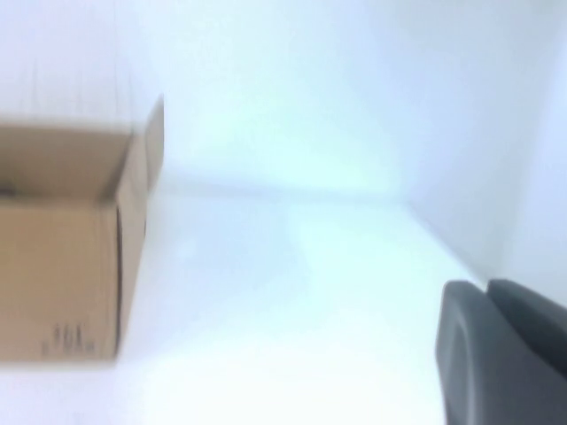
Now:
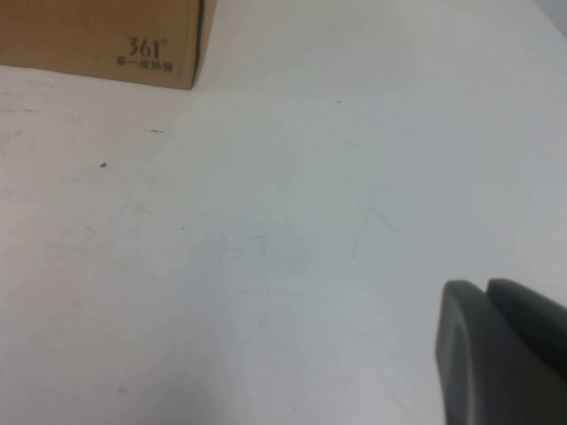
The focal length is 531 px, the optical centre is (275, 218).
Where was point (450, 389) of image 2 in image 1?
on the gripper
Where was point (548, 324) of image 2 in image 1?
on the gripper
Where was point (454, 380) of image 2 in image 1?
on the gripper
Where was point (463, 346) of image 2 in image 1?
on the gripper
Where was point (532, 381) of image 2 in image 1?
on the gripper
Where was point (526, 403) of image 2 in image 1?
on the gripper
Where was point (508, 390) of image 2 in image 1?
on the gripper
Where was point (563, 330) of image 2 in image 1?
on the gripper
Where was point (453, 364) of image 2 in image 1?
on the gripper
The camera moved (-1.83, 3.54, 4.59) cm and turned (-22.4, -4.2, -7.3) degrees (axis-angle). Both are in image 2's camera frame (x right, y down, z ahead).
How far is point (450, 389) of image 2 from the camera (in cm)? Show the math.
Same point in image 1: it moves with the camera, so can't triangulate
Estimated depth ≈ 10.9 cm
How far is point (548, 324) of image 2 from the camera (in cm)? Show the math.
Same point in image 1: it moves with the camera, so can't triangulate
Estimated depth ≈ 9.5 cm
